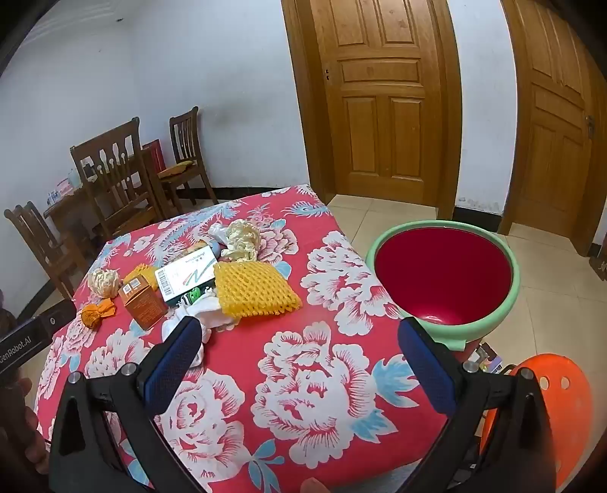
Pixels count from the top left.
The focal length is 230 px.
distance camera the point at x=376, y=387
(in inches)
About 6.5 inches.
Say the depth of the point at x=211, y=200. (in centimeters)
About 195.8 centimeters.
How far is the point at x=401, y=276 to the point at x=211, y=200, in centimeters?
About 189.7 centimeters.
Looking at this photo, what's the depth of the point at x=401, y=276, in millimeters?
About 431 millimeters.
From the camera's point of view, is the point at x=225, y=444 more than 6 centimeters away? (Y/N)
Y.
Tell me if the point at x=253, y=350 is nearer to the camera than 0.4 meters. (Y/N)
Y.
